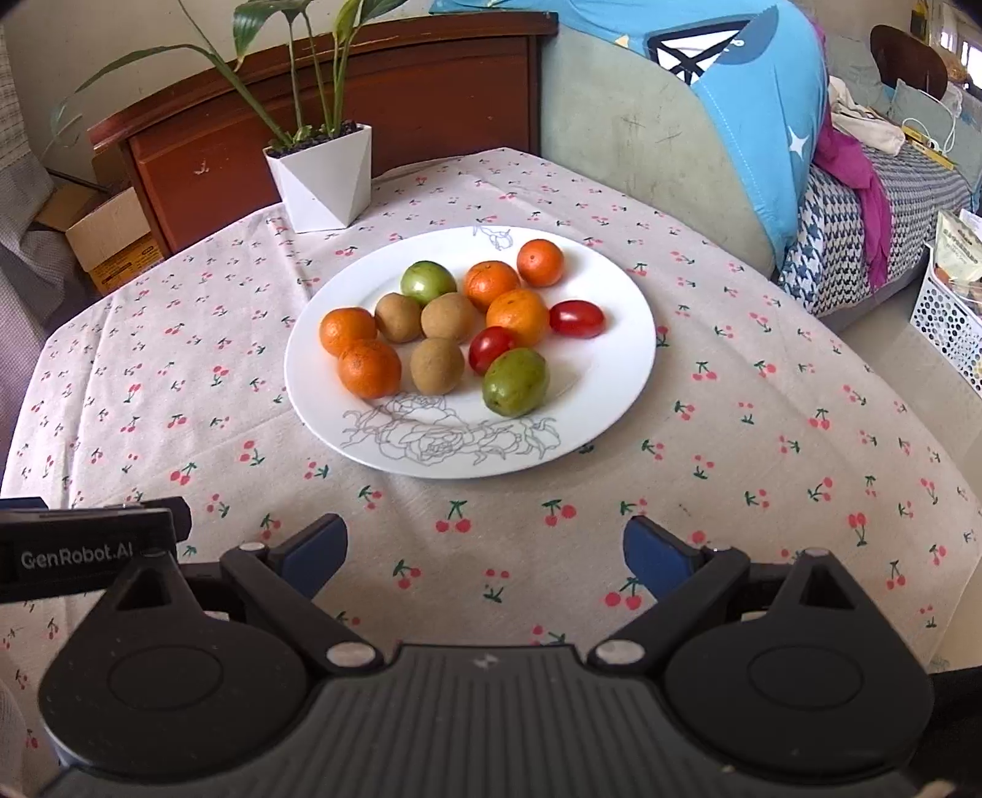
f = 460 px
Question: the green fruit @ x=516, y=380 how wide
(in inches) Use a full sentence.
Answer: The physical width of the green fruit @ x=516, y=380 comes out to 1.1 inches.

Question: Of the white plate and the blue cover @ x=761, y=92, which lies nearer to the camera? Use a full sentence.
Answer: In the comparison between the white plate and the blue cover @ x=761, y=92, the closer to the camera is the white plate.

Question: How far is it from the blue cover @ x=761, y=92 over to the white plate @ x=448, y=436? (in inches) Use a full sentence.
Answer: Between the blue cover @ x=761, y=92 and the white plate @ x=448, y=436, the distance is 13.5 inches.

